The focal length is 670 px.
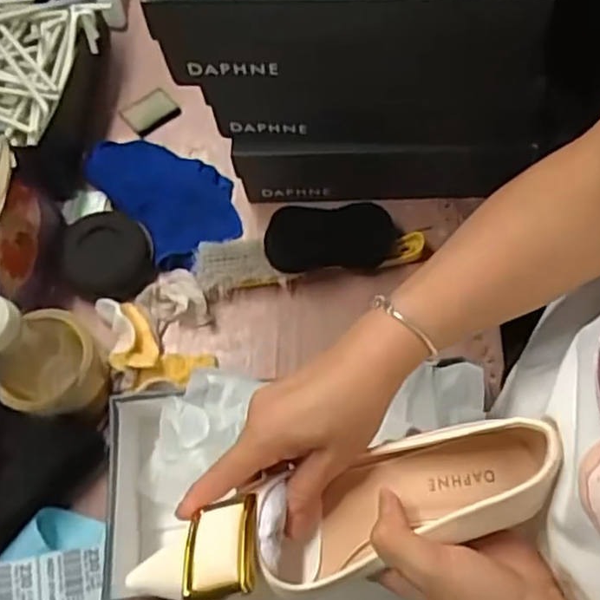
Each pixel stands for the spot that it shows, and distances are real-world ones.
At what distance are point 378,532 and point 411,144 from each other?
389mm

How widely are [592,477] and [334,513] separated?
172 mm

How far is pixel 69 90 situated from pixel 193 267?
230mm

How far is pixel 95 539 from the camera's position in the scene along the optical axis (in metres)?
0.596

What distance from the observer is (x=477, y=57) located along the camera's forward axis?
511mm

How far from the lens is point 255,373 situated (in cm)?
66.1

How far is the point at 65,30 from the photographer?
693 mm

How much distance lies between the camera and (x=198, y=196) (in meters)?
0.717

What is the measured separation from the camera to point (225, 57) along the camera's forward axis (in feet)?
1.714

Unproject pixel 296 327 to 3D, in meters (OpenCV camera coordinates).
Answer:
(0.000, 0.026, 0.688)

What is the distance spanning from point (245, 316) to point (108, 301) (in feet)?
0.433

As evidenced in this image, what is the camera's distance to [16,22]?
0.701 metres

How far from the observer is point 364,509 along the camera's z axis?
410mm

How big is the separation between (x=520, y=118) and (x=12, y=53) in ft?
1.685

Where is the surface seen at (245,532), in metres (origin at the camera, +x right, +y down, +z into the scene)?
(-0.029, 0.132, 0.394)

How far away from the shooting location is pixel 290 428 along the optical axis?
0.391 m

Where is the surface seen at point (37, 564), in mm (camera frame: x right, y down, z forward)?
(-206, 209, 565)
